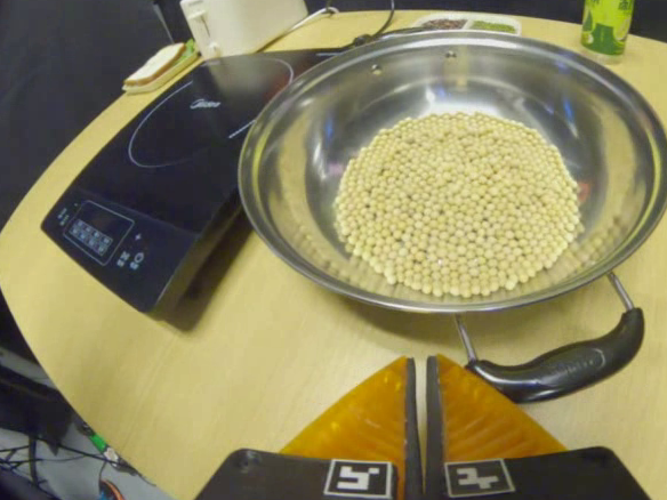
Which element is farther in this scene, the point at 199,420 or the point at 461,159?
the point at 461,159

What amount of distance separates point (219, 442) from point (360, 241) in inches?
7.12

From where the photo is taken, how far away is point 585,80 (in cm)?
19.7

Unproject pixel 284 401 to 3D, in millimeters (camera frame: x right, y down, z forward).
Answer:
(-34, 105, 208)

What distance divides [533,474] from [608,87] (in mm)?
272

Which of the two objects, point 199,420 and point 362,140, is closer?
point 199,420

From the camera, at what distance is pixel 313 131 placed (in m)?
0.270

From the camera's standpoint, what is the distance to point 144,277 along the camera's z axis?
225 mm

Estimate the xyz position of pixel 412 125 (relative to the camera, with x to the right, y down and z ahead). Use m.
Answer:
(0.063, -0.118, 0.282)

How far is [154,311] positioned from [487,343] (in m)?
0.203

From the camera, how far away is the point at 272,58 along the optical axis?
0.379m

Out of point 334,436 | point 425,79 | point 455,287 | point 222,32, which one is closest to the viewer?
point 334,436

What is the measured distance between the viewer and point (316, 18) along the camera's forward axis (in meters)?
0.584

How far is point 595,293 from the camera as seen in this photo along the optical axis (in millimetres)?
180

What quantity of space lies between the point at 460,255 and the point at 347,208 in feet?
0.286

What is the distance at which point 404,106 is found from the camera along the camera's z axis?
286mm

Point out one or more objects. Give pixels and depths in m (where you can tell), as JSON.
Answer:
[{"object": "small divided dish", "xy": [469, 25]}, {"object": "steel pot", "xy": [321, 131], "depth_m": 0.274}, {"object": "white toaster", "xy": [243, 8], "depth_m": 0.446}, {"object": "black induction cooktop", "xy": [161, 166], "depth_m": 0.297}]

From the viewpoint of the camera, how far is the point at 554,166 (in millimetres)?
223
